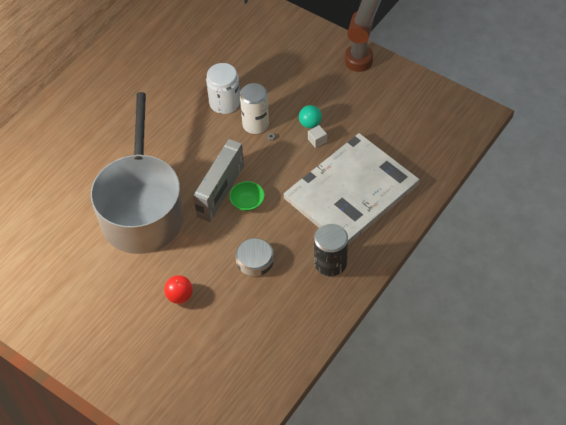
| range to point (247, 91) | 2.45m |
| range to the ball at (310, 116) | 2.49m |
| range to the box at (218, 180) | 2.35m |
